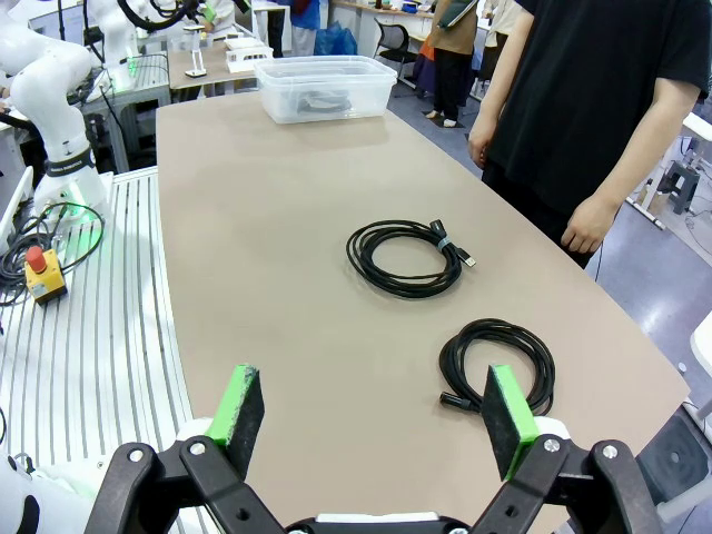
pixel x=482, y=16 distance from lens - 282.7cm
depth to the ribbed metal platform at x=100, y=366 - 54.4cm
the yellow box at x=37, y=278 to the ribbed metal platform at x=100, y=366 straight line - 23.5cm
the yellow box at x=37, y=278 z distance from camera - 58.2cm
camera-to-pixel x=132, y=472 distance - 7.7cm
